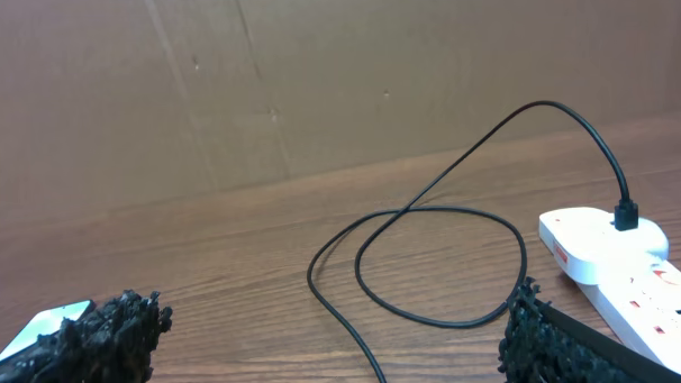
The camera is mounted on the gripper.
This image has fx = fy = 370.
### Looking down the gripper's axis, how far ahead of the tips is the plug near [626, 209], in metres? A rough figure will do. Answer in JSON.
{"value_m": 0.16}

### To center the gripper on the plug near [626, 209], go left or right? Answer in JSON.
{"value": "right"}

